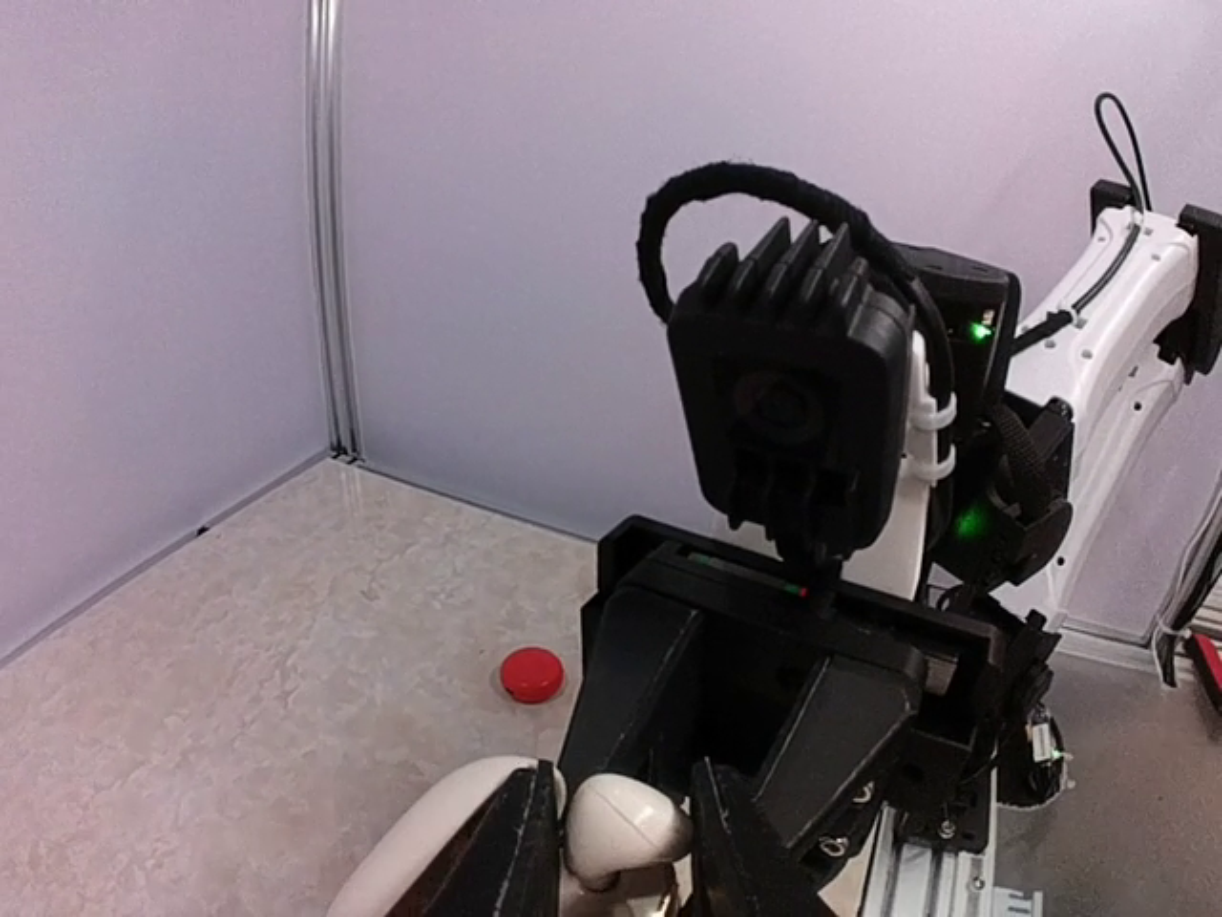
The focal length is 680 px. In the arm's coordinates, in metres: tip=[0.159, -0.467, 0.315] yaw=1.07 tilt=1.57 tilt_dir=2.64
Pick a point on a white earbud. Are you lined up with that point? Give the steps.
White earbud: at (621, 826)
Where the gripper would land if lowered straight down: (621, 793)
Gap right in the picture ≈ -0.001 m
Gap up in the picture ≈ -0.009 m
Picture right, in the arm's axes = (cos(yaw), sin(yaw)) = (cos(1.07), sin(1.07)) = (0.480, 0.877)
Picture up, in the arm's axes = (-sin(yaw), cos(yaw)) = (-0.877, 0.480)
Move = gap right × picture right + gap up × picture up = -0.001 × (0.480, 0.877) + (-0.009) × (-0.877, 0.480) = (0.007, -0.005) m
Goal = tip + move = (0.159, -0.467) + (0.007, -0.005) = (0.166, -0.472) m
Length of the move = √(0.007² + (-0.005)²) = 0.009 m
Lined up (within 0.02 m)? 0.009 < 0.02, so yes
